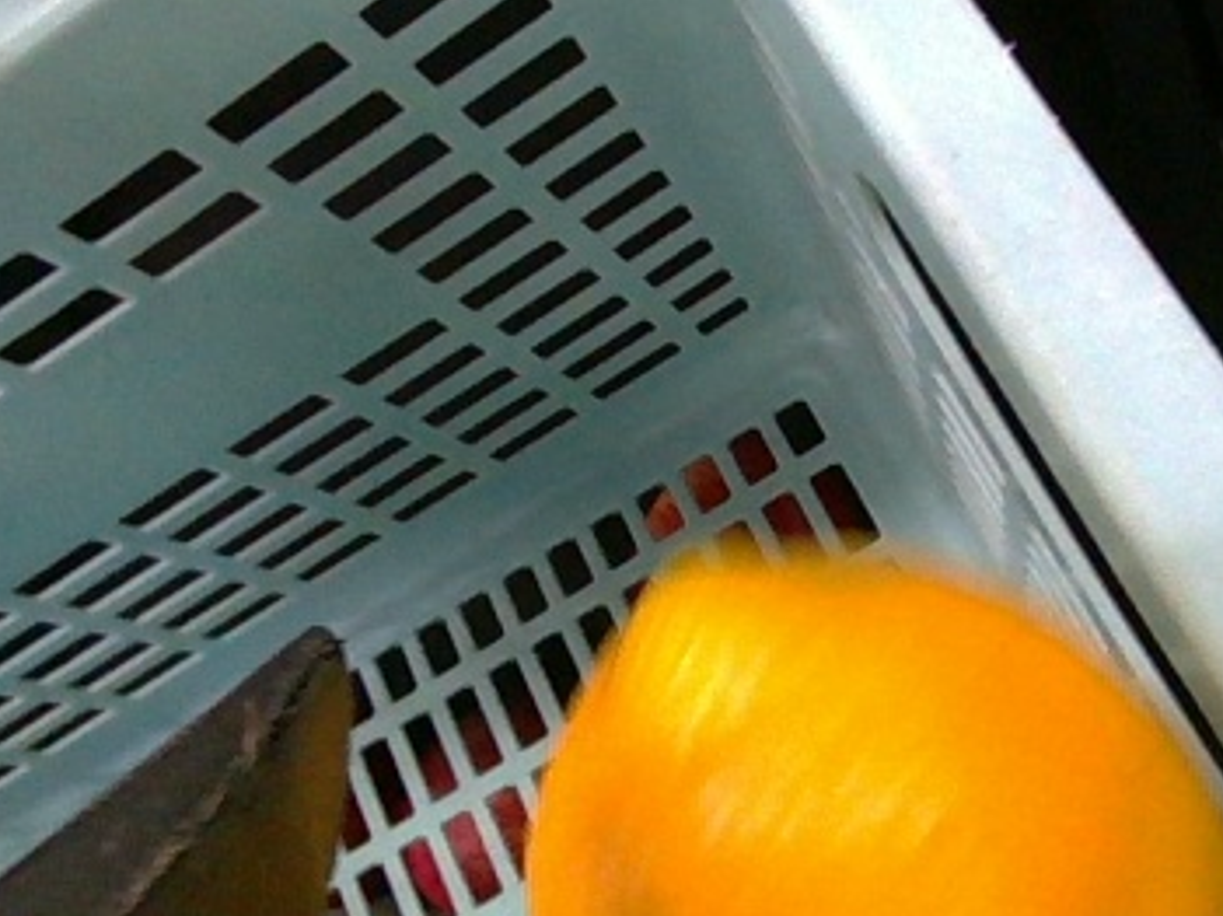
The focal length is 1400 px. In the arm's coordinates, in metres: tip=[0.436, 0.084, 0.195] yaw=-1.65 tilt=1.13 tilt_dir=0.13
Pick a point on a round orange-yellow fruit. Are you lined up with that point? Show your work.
Round orange-yellow fruit: at (903, 900)
Going straight down, the gripper lands at: (1014, 825)
Offset right in the picture ≈ -0.009 m
Offset up in the picture ≈ -0.008 m
Picture right, in the arm's axes = (cos(yaw), sin(yaw)) = (cos(-1.65), sin(-1.65)) = (-0.079, -0.997)
Picture up, in the arm's axes = (-sin(yaw), cos(yaw)) = (0.997, -0.079)
Move = offset right × picture right + offset up × picture up = -0.009 × (-0.079, -0.997) + (-0.008) × (0.997, -0.079) = (-0.007, 0.010) m
Target = tip + move = (0.436, 0.084) + (-0.007, 0.010) = (0.429, 0.094) m
Length of the move = √((-0.007)² + 0.010²) = 0.012 m
Lined up (within 0.02 m)? 0.012 < 0.02, so yes
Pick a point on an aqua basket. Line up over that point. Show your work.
Aqua basket: at (1046, 256)
Going straight down, the gripper lands at: (1014, 825)
Offset right in the picture ≈ 0.013 m
Offset up in the picture ≈ 0.048 m
Picture right, in the arm's axes = (cos(yaw), sin(yaw)) = (cos(-1.65), sin(-1.65)) = (-0.079, -0.997)
Picture up, in the arm's axes = (-sin(yaw), cos(yaw)) = (0.997, -0.079)
Move = offset right × picture right + offset up × picture up = 0.013 × (-0.079, -0.997) + 0.048 × (0.997, -0.079) = (0.047, -0.017) m
Target = tip + move = (0.436, 0.084) + (0.047, -0.017) = (0.483, 0.067) m
Length of the move = √(0.047² + (-0.017)²) = 0.050 m
Already lined up (within 0.02 m)? 0.050 ≥ 0.02, so no
